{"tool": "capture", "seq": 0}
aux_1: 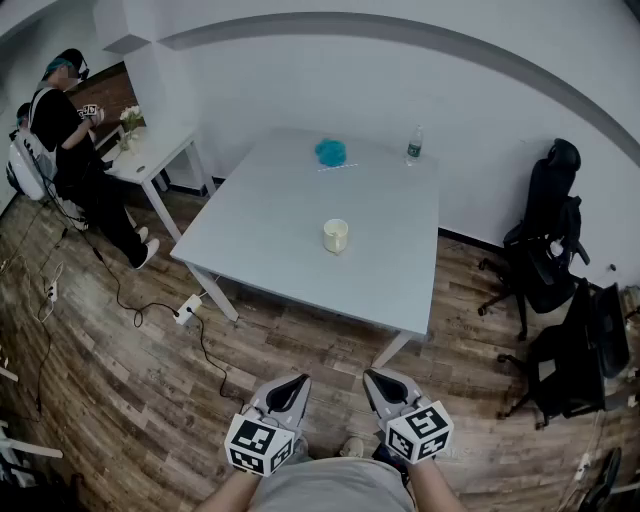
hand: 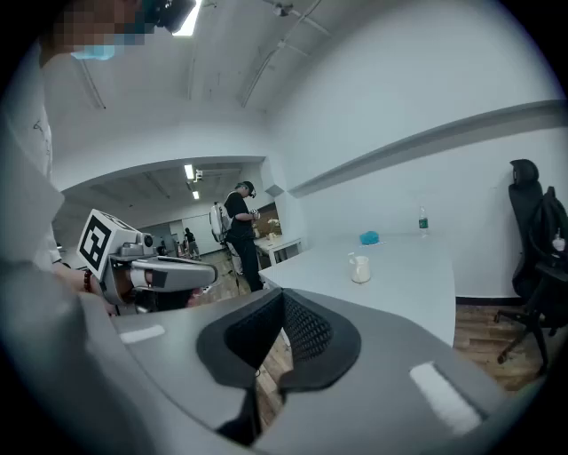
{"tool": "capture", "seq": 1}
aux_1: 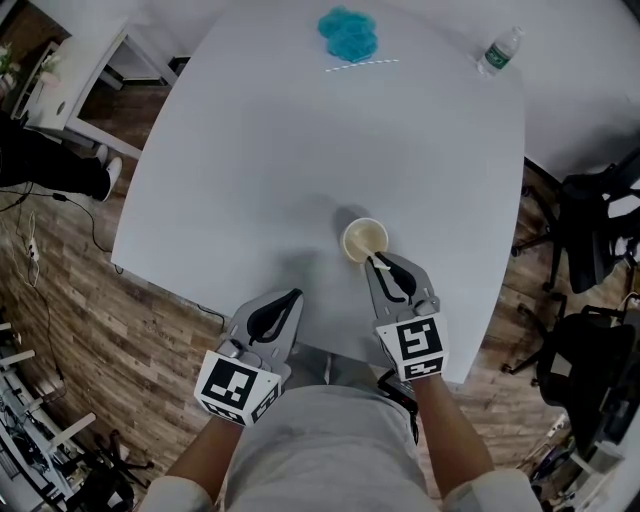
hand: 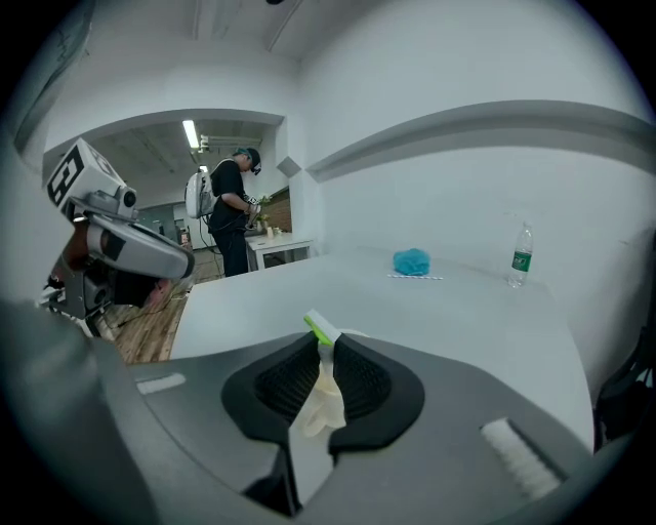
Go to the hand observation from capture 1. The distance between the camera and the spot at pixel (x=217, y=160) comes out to 369.0cm.
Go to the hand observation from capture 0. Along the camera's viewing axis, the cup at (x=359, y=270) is 48.1cm out.
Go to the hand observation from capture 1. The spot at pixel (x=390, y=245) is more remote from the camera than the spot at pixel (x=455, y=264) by 42.4cm.
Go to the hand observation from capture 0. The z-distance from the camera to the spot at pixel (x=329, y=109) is 110.5cm.
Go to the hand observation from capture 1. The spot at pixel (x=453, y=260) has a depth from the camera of 69.3cm.
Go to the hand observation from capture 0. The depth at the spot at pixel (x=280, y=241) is 183.9cm.
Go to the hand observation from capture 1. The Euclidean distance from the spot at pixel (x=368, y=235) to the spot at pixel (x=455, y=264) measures 66.0cm.
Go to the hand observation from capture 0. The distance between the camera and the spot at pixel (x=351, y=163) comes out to 121.8cm.
